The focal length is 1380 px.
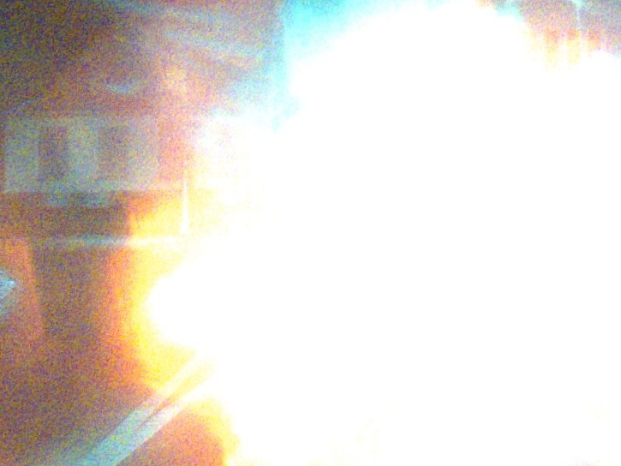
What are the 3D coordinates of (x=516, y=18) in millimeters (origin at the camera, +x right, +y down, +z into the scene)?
(7257, -7258, 48400)

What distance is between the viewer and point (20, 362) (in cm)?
1246

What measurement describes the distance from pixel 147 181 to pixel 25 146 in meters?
4.86

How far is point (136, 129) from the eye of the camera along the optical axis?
167ft

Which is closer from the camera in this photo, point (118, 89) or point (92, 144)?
point (92, 144)

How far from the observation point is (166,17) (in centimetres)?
6466

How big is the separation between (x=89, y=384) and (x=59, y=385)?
0.79 ft

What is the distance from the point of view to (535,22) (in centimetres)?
4824

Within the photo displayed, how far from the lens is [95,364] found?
39.4 feet

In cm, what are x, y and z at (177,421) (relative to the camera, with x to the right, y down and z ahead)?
(-85, 115, 914)

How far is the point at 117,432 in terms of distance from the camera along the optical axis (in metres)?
8.64

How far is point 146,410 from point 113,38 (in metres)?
61.3

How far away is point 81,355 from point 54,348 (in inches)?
27.4

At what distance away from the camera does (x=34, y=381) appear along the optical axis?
1131 cm

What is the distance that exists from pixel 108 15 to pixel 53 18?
289cm

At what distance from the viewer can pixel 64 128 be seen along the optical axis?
5171 cm

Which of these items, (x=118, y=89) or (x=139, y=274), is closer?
(x=139, y=274)

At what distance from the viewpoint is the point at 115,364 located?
1213 cm

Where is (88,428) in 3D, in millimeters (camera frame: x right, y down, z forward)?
(-1376, 1165, 8894)

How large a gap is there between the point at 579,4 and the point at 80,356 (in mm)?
37910
